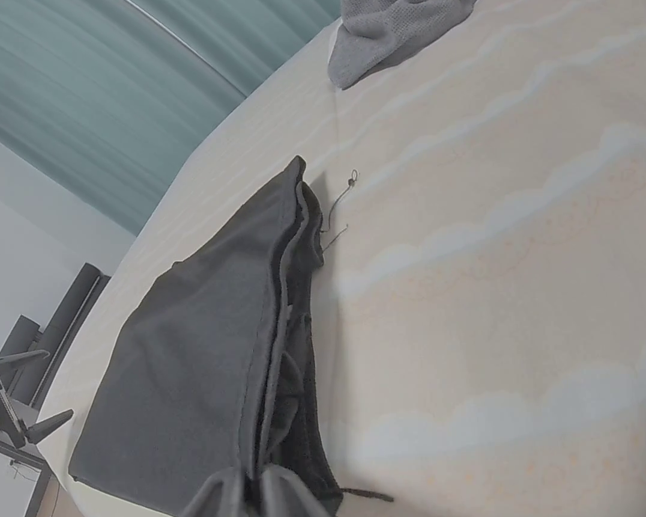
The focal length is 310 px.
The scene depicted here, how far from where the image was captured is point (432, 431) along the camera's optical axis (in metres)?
0.088

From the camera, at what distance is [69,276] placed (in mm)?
1911

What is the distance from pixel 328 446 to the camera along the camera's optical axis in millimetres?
104

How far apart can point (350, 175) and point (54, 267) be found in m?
2.619

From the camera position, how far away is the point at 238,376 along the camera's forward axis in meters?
0.141

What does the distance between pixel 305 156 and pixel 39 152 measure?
2668mm

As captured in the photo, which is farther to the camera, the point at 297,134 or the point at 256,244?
the point at 297,134

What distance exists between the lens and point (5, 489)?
105.7 cm

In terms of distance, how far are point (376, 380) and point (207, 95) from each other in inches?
72.85

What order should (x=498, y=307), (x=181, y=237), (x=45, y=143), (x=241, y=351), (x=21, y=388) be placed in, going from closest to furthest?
1. (x=498, y=307)
2. (x=241, y=351)
3. (x=181, y=237)
4. (x=21, y=388)
5. (x=45, y=143)

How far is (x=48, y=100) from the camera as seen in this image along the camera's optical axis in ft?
4.838

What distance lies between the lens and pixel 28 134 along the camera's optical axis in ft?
5.335

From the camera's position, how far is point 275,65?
1.455 metres

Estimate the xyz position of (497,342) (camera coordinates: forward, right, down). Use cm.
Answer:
(9.5, 5.7, 2.4)

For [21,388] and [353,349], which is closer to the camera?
[353,349]

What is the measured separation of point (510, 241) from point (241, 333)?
0.133 metres

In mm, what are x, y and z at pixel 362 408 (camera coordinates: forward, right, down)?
(108, 16, 54)

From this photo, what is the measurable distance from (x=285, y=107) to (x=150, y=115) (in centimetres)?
159.1

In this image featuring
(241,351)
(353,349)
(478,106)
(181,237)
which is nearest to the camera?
(353,349)

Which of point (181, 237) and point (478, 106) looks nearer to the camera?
point (478, 106)

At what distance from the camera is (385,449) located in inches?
3.63

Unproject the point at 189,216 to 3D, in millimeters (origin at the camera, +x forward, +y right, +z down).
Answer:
(525, -234, -82)

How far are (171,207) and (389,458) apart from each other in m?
0.838
